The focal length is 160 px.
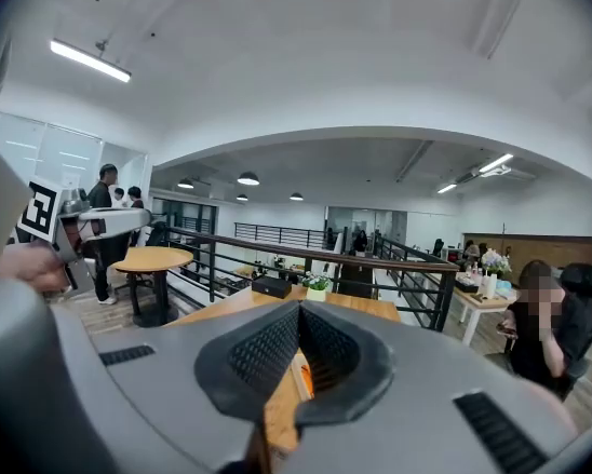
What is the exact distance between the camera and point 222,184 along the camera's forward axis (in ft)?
21.405

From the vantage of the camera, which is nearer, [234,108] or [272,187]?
[234,108]

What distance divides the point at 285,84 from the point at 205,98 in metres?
1.565

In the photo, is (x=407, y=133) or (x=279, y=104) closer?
(x=407, y=133)

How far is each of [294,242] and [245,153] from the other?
431.3 cm

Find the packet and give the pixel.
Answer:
(303, 379)

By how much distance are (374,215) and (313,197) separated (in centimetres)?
264.0

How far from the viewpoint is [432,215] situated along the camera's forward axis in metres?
4.933

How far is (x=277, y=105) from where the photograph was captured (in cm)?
149.9

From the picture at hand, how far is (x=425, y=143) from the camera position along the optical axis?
276.4cm

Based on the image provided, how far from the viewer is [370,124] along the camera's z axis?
116.5 centimetres

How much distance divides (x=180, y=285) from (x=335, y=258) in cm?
244.0

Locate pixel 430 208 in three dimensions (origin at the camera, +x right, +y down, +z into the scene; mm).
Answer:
(5005, -962, 4959)

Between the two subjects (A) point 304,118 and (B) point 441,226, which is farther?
(B) point 441,226

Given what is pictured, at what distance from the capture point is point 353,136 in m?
1.372

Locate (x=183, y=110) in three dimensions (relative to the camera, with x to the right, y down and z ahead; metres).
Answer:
(-2.193, -2.356, 2.232)

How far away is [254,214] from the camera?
25.742 ft

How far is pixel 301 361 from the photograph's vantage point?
0.472 meters
